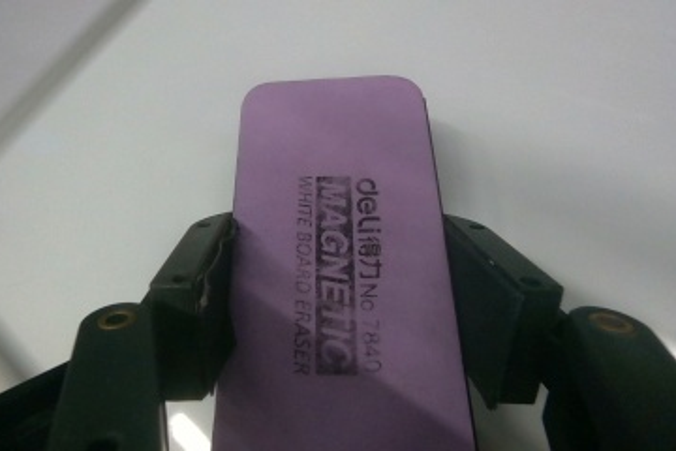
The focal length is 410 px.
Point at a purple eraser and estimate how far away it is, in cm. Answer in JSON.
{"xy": [342, 380], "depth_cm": 7.5}
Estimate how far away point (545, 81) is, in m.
0.133
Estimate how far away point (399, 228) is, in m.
0.085
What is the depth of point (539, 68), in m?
0.135
